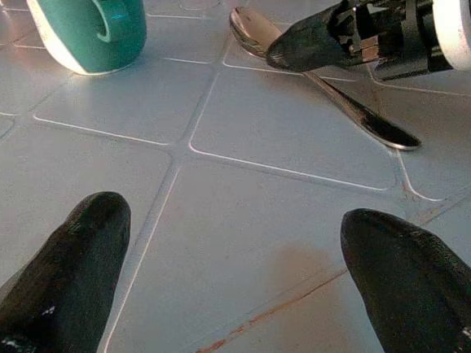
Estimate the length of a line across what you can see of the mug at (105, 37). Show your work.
Real span ≈ 7.2 cm
Endpoints: (41, 37), (145, 37)
Apparent span = 145 - 41 = 104 px
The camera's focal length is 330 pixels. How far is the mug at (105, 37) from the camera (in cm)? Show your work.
Depth = focal length × real span / apparent span = 330 × 7.2 / 104 = 22.8 cm
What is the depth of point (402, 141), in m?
0.164
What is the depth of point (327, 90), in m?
0.207
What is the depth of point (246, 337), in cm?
10.3
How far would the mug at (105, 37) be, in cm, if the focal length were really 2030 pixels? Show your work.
Depth = focal length × real span / apparent span = 2030 × 7.2 / 104 = 140.5 cm
